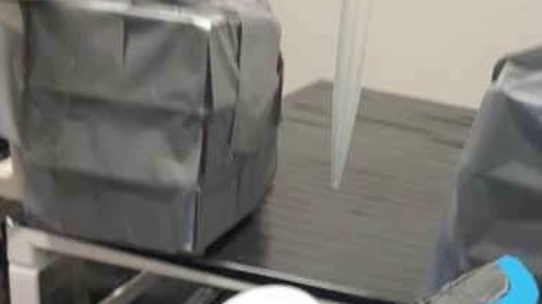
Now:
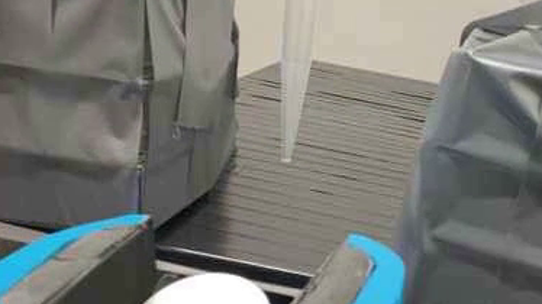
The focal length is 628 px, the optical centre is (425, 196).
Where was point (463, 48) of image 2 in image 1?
[497, 85]
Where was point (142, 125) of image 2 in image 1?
[201, 150]
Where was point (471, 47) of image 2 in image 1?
[506, 83]
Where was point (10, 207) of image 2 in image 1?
[77, 224]
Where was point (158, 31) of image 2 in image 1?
[218, 65]
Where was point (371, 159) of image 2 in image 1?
[401, 180]
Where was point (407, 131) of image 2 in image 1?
[434, 152]
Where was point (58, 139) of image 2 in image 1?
[124, 163]
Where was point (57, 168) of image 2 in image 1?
[121, 189]
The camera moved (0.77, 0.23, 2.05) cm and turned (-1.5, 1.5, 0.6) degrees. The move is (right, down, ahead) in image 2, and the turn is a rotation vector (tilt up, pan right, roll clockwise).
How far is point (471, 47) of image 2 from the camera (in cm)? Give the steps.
Match in image 1: (506, 83)
Lens distortion: small
Corrected for the turn = (506, 83) rotated by (1.5, -1.5, -0.6) degrees = (488, 66)
Disparity in y = 66 - 47 = 19 px
Pixels from centre = 66 - 196 = -130 px
Depth = (focal length * move down - pixels from centre * move ahead) / disparity = (628 * 0.23 - (-130) * 2.05) / 19 = (144.44 - (-266.5)) / 19 = 410.94 / 19 = 21.6 cm
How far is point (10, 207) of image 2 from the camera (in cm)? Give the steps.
Match in image 1: (77, 224)
Lens distortion: too large to triangulate
Estimated depth ≈ 28.8 cm
